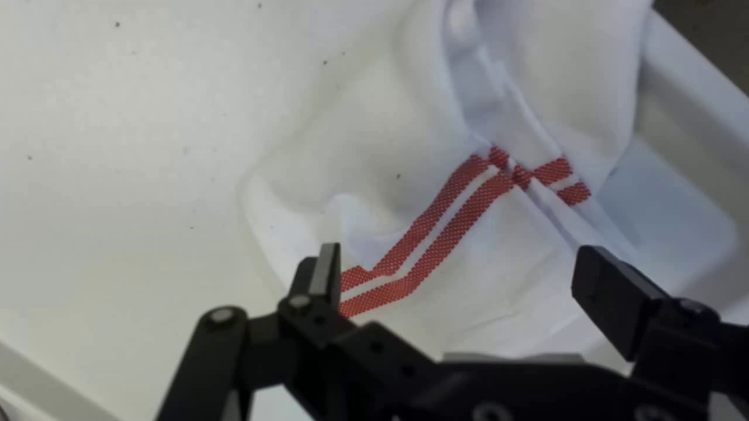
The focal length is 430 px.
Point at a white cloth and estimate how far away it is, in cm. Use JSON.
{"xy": [425, 174], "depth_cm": 21.9}
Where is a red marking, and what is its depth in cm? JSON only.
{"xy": [388, 293], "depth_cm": 25.0}
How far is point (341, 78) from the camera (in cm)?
20.8
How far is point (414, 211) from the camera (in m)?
0.229
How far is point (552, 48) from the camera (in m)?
0.188
